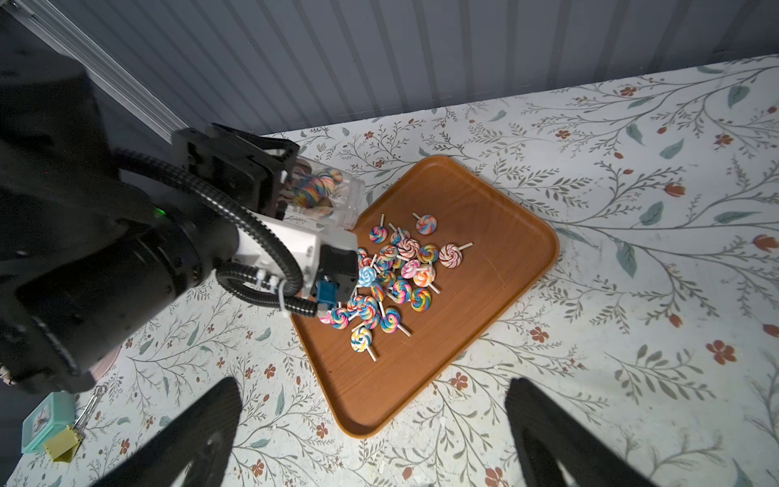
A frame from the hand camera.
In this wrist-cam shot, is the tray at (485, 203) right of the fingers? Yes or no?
yes
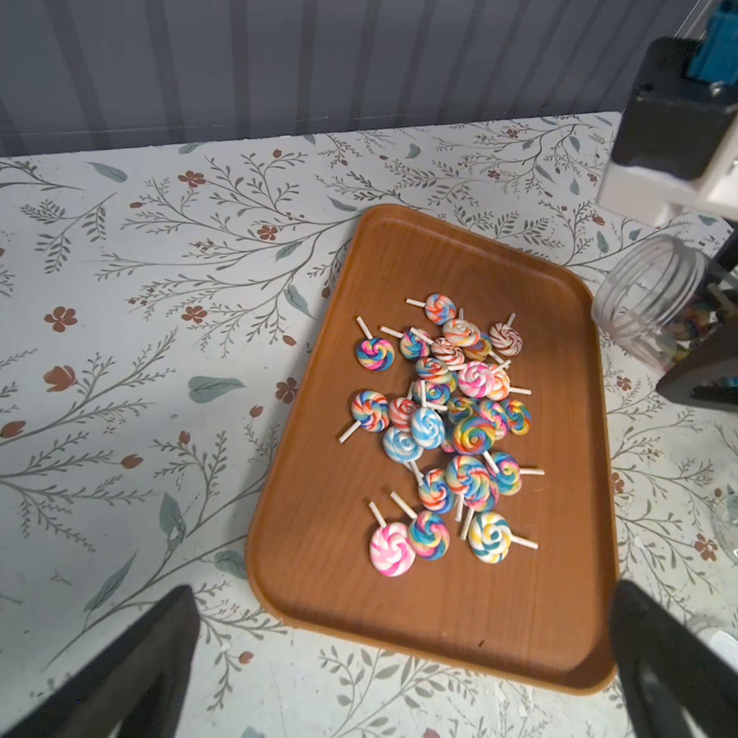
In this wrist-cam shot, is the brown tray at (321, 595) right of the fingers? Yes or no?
no
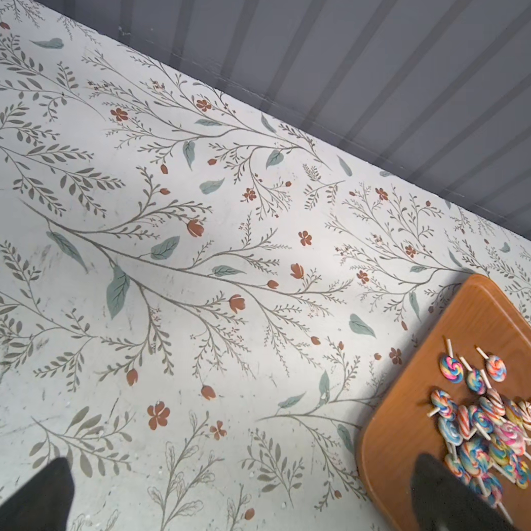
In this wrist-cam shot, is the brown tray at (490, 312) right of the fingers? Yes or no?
yes
